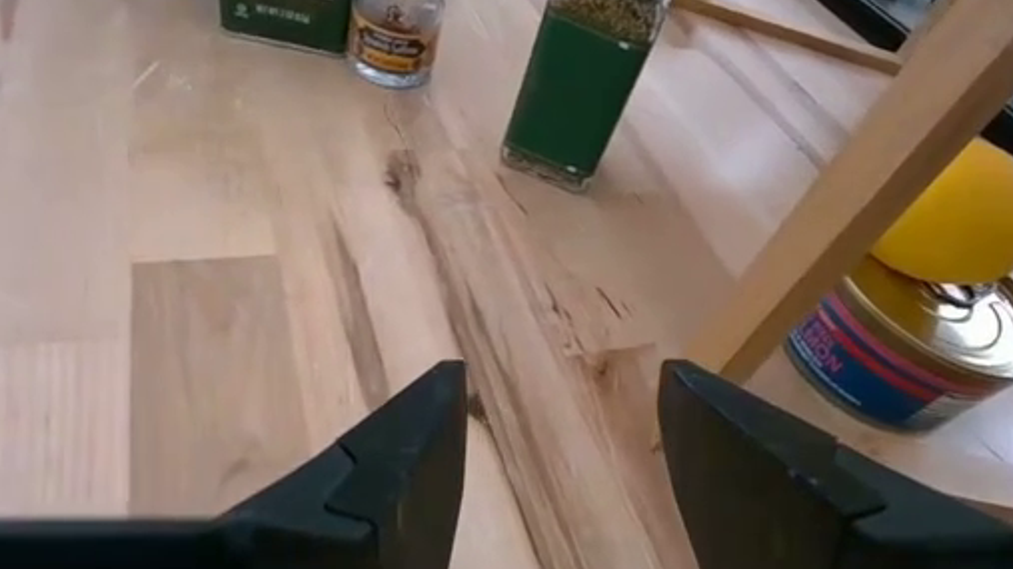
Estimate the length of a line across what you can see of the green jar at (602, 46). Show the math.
Actual span ≈ 4.0 cm
Edges: (542, 21), (641, 63)
Apparent span = √((641 − 542)² + (63 − 21)²) = 108 px
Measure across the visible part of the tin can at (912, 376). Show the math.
Actual span ≈ 5.4 cm
Edges: (905, 430), (926, 283)
Apparent span = √((926 − 905)² + (430 − 283)²) = 148 px
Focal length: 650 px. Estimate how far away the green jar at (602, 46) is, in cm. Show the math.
Depth = focal length × actual span / apparent span = 650 × 4.0 / 108 = 24.1 cm
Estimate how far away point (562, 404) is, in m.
0.211
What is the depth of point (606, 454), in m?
0.202
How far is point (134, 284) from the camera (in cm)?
19.8
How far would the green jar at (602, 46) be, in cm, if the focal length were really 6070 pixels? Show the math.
Depth = focal length × actual span / apparent span = 6070 × 4.0 / 108 = 224.8 cm
